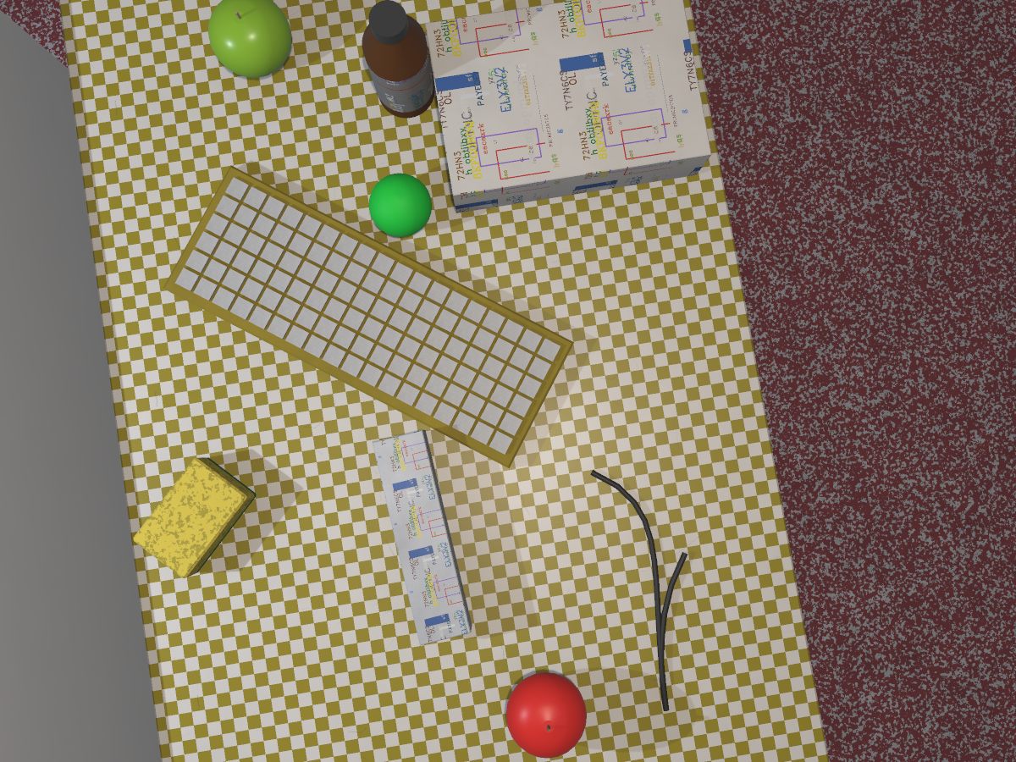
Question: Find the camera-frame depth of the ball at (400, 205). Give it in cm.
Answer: Roughly 77 cm from the viewpoint.

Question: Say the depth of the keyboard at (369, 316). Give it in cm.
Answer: I'd estimate 81 cm.

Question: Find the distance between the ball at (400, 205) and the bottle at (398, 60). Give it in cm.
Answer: Roughly 12 cm in a straight line.

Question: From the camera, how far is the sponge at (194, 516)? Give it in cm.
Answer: Roughly 77 cm.

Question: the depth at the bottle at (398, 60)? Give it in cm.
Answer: Maybe 72 cm.

